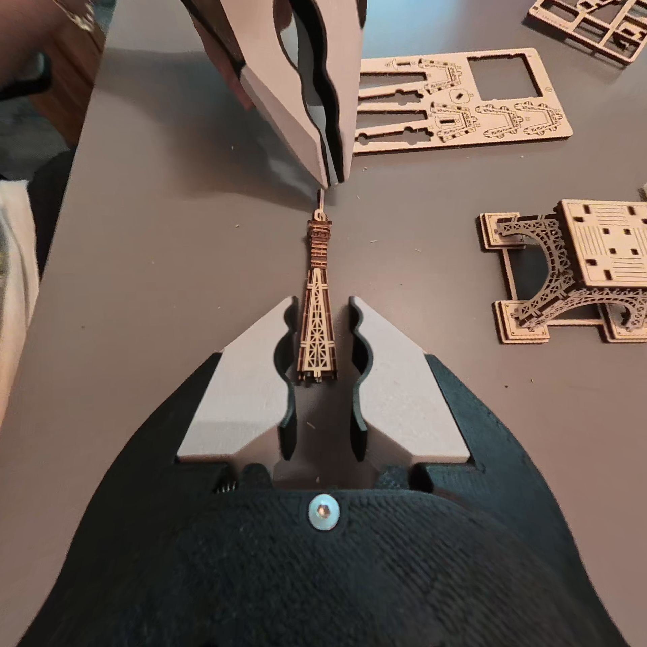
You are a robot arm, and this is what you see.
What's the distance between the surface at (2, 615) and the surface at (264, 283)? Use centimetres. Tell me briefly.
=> The distance of the surface at (2, 615) from the surface at (264, 283) is about 19 centimetres.
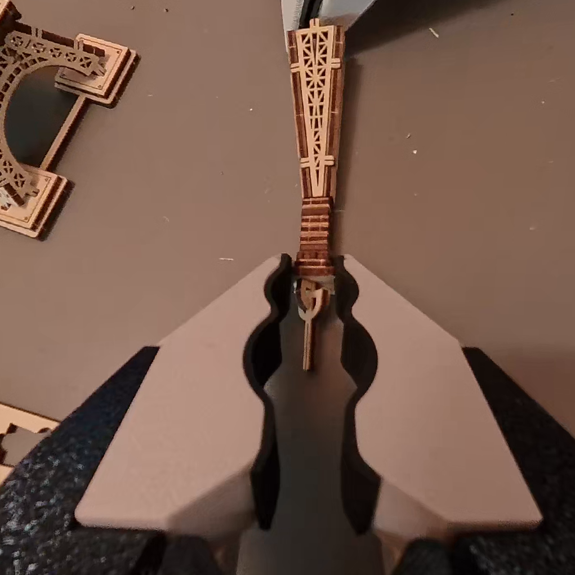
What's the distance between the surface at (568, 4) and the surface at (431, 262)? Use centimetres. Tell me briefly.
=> The distance of the surface at (568, 4) from the surface at (431, 262) is about 11 centimetres.
